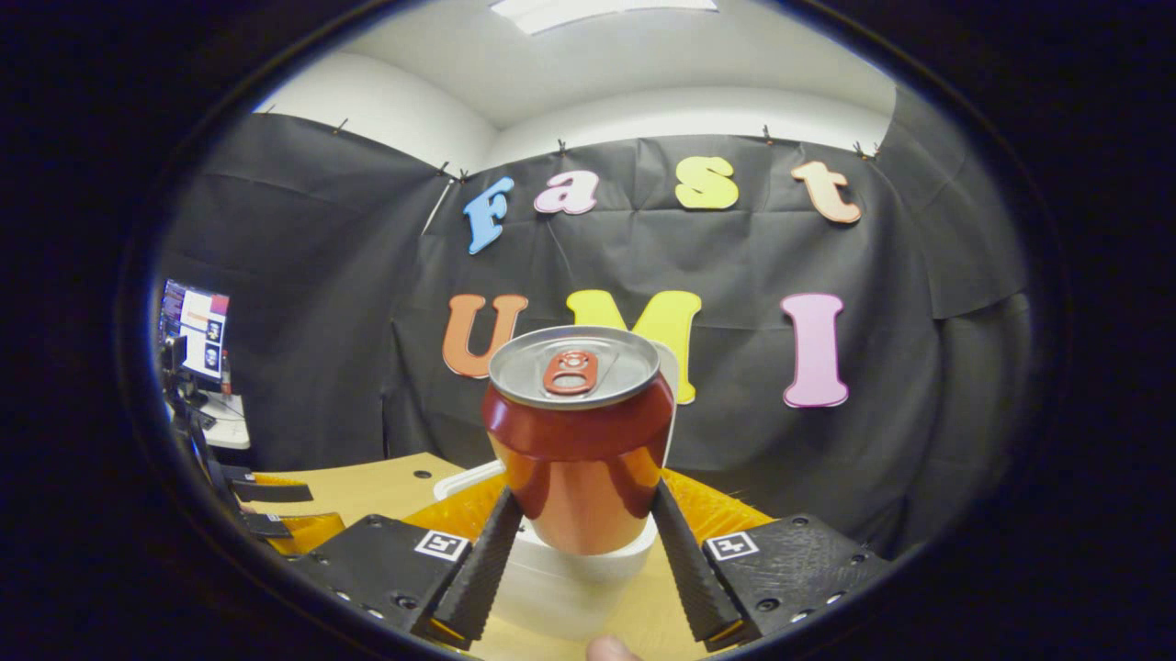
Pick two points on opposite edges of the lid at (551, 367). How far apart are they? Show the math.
Real size ≈ 5.5 cm
Edge pixels: (489, 367), (659, 367)
Size in pixels = 659 - 489 = 170 px
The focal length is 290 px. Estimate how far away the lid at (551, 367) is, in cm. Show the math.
Depth = focal length · real size / size in pixels = 290 · 5.5 / 170 = 9.4 cm
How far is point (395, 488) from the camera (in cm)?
53.3
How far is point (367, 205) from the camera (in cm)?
77.0
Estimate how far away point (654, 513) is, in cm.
11.2
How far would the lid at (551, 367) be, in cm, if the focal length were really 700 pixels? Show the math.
Depth = focal length · real size / size in pixels = 700 · 5.5 / 170 = 22.6 cm
